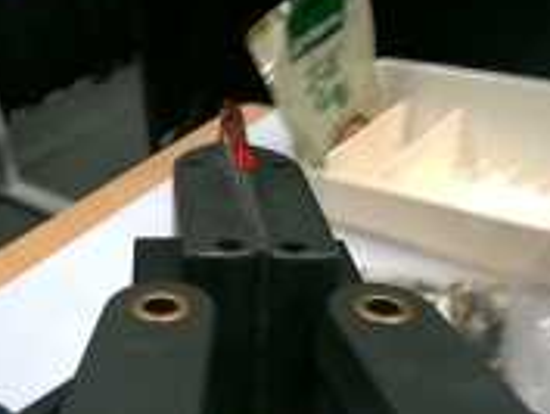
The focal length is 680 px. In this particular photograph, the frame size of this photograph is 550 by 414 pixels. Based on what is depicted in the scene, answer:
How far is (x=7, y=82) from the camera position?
8.325ft

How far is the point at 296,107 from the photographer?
54.0cm

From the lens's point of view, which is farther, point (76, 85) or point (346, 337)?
point (76, 85)

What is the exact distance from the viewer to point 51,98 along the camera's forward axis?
2736 millimetres

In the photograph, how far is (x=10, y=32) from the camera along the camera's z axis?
2486 millimetres

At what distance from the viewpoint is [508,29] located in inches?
47.41

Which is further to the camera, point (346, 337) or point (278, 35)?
point (278, 35)

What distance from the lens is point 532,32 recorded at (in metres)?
1.18

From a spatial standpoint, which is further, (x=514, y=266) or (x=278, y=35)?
(x=278, y=35)

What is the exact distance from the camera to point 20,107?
2617 mm

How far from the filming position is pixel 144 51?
1.66 metres

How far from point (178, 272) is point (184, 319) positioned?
17 millimetres

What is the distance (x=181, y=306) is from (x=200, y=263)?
1.1cm

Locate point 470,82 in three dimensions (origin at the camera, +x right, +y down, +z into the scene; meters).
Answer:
(0.156, -0.101, 0.579)

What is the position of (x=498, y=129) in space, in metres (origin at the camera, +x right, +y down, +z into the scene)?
(0.179, -0.063, 0.582)

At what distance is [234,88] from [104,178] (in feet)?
2.12

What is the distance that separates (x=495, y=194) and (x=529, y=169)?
1.27 inches
